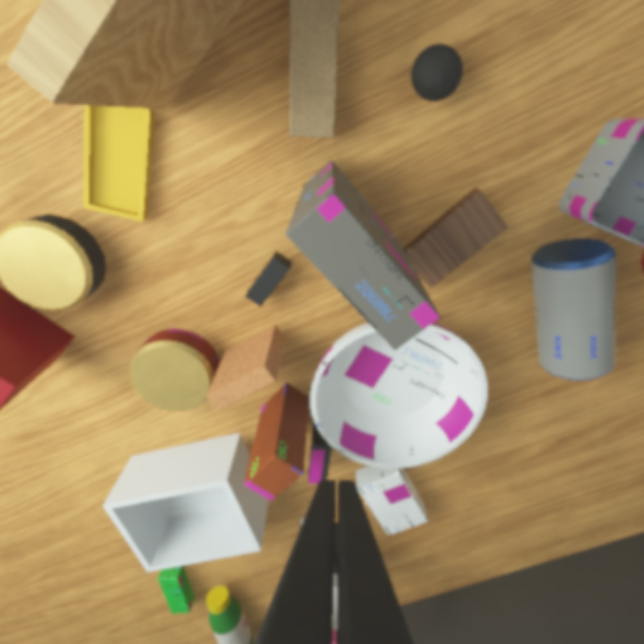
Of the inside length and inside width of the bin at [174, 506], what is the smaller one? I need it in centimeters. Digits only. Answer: 9.8
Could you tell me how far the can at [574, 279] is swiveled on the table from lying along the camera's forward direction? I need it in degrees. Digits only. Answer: 18
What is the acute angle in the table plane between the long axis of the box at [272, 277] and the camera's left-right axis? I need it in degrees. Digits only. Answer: 53
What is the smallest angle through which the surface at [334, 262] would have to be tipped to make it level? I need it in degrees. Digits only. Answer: 0
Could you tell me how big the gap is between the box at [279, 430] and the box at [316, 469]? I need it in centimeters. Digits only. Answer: 2.3
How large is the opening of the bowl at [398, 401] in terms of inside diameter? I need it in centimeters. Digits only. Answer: 16.5
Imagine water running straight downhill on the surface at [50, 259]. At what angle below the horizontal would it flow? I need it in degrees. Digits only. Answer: 0
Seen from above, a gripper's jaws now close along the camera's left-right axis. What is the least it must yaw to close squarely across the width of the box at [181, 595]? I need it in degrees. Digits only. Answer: 8
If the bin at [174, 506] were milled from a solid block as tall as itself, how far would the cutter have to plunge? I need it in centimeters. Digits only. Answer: 6.5
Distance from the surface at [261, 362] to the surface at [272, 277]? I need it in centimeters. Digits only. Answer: 8.0
